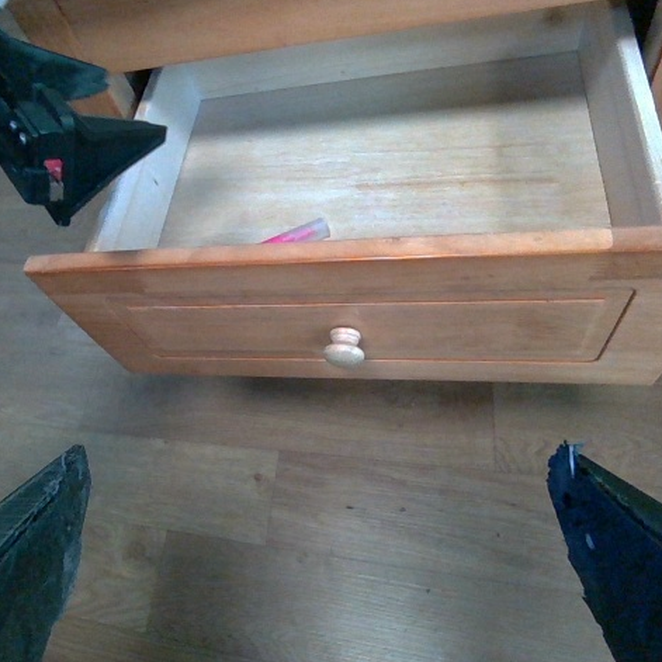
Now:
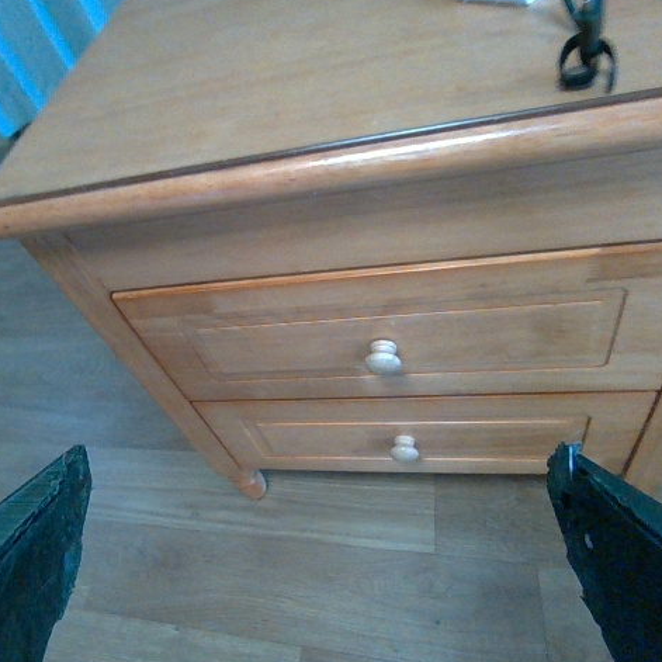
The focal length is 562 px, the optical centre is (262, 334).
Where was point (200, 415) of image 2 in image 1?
hidden
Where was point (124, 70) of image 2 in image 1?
out of view
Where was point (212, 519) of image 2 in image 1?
hidden
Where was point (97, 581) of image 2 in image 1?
[89, 406]
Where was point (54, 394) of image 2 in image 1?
[38, 247]
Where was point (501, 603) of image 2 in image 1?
[457, 407]
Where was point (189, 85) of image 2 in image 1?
out of view
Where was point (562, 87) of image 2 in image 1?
out of view
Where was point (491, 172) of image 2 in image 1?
out of view
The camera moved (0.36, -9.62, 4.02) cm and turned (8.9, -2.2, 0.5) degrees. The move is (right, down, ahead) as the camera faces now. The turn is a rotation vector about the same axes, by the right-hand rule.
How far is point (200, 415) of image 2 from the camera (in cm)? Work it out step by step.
Same point in image 1: hidden, so can't triangulate
Estimated depth ~ 53.8 cm
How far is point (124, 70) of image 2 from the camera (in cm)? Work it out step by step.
Same point in image 1: out of view, so can't triangulate
Estimated depth ~ 41.9 cm
